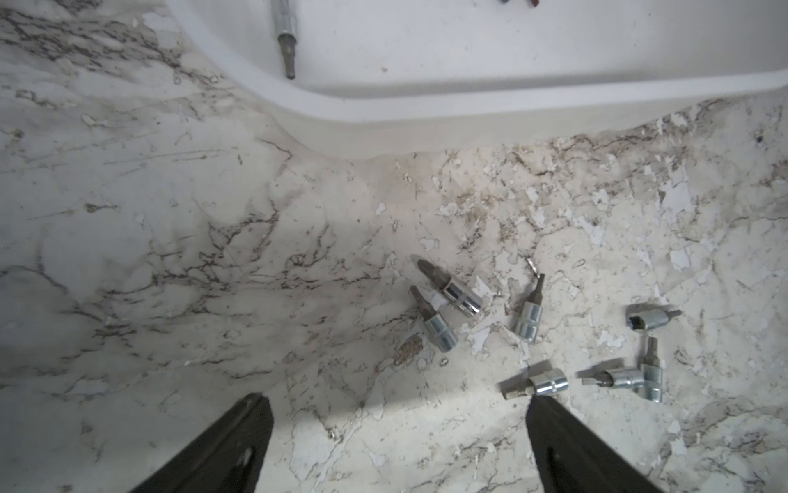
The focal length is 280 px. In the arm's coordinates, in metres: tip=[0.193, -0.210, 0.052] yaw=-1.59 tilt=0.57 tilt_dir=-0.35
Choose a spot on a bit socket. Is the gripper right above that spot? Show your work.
Bit socket: pixel (632, 377)
Going straight down, the gripper lands at: (379, 365)
Gap right in the image ~ 0.140 m
Gap up in the image ~ -0.012 m
Image right, in the arm's axes = (cos(yaw), sin(yaw)) = (cos(-1.59), sin(-1.59)) = (-0.019, -1.000)
Image up, in the arm's axes = (-sin(yaw), cos(yaw)) = (1.000, -0.019)
Move = gap right * image right + gap up * image up = 0.140 * (-0.019, -1.000) + (-0.012) * (1.000, -0.019) = (-0.015, -0.140) m
Target = tip + move = (0.193, -0.210) + (-0.015, -0.140) = (0.178, -0.350) m
Distance to move = sqrt((-0.015)**2 + (-0.140)**2) = 0.141 m
Lined up (within 0.02 m)? 0.141 >= 0.02, so no
